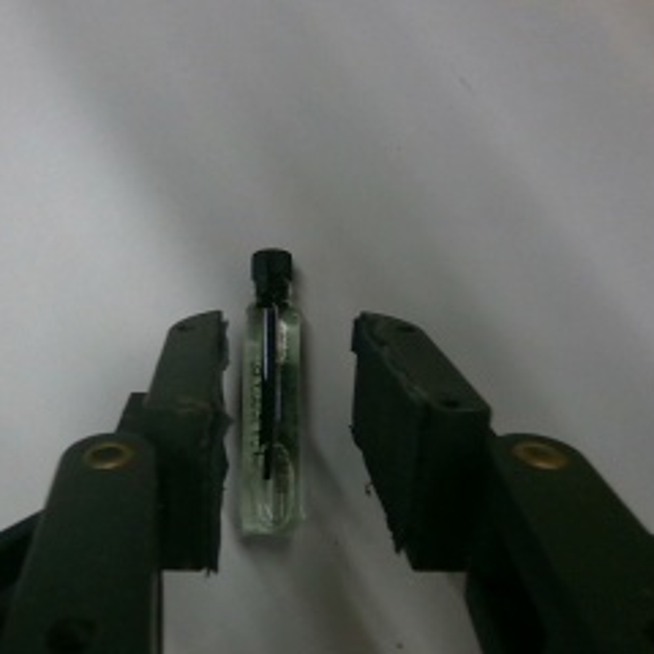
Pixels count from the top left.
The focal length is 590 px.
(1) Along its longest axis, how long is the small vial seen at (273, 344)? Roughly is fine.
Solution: It's 52 mm long.
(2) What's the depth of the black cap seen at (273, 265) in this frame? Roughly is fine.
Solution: I'd estimate 115 mm.
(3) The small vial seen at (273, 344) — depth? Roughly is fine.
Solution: The depth is 111 mm.
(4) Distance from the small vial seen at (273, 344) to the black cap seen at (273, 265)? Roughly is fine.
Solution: My estimate is 16 mm.
